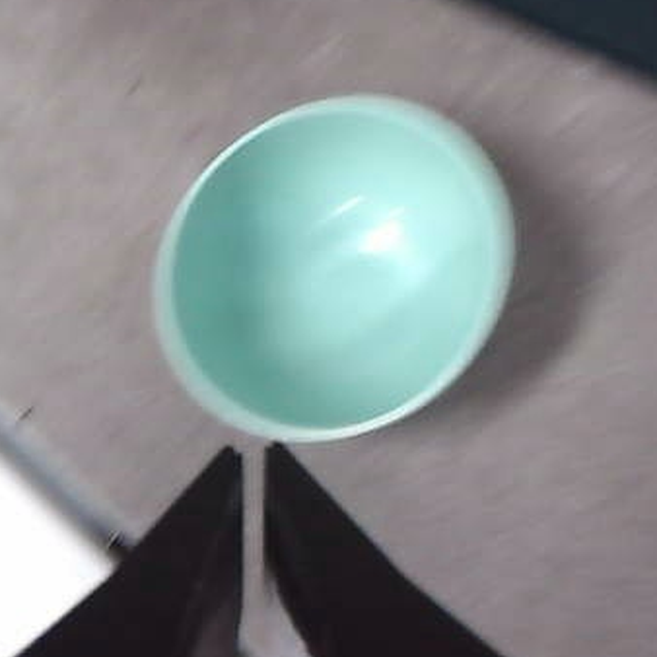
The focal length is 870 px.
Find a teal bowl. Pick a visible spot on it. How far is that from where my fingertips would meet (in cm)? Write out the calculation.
Where the fingertips would meet: pixel (255, 474), depth ≈ 12.3 cm
Teal bowl: pixel (335, 267), depth ≈ 35.0 cm
Ahead = object depth - fingertip depth = 35.0 - 12.3 = 22.7 cm
Right of the fingertips ≈ 3.4 cm
Down from the fingertips ≈ -2.8 cm
Straight-line distance = sqrt(ahead^2 + right^2 + down^2) = sqrt(22.7^2 + 3.4^2 + (-2.8)^2) = 23.1 cm
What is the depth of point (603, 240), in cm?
32.1
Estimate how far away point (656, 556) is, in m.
0.281
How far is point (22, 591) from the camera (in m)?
0.345
